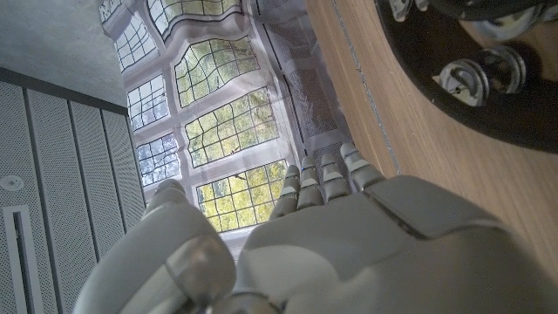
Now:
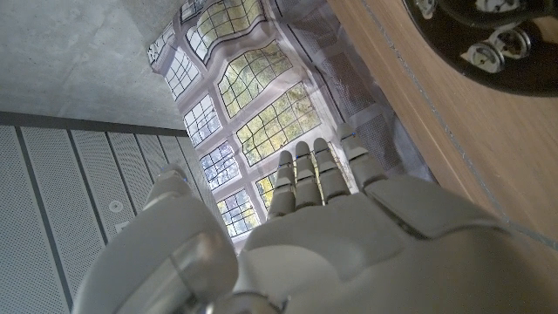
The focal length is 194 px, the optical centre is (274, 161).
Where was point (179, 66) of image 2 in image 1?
[133, 34]
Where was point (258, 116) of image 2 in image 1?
[213, 113]
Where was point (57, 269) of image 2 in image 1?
out of view
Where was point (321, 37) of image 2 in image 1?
[295, 47]
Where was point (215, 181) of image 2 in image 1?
[150, 177]
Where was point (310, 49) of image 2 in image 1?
[282, 56]
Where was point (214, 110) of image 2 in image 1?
[164, 94]
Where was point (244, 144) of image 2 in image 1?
[192, 141]
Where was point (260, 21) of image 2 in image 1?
[234, 12]
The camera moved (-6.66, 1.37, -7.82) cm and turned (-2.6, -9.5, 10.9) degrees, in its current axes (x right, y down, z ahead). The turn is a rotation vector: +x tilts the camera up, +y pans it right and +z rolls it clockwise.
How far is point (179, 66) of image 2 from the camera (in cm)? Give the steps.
In image 1: (133, 34)
Lens distortion: small, but non-square pixels can throw off triangulation
Depth by eye ≈ 100.1 cm
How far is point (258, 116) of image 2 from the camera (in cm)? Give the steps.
In image 1: (213, 113)
Lens distortion: small
With the camera's turn undone = (213, 113) rotated by (2.6, 9.5, -10.9) degrees = (238, 115)
Shift in x = 238 − 258 = -20 px
Pixels from centre = 238 − 274 = -36 px
Depth = (focal length × move right − pixels from centre × move ahead) / shift = (194 × (-6.66) − (-36) × (-7.82)) / (-20) = (-1292.04 − 281.52) / (-20) = -1573.56 / (-20) = 78.7 cm
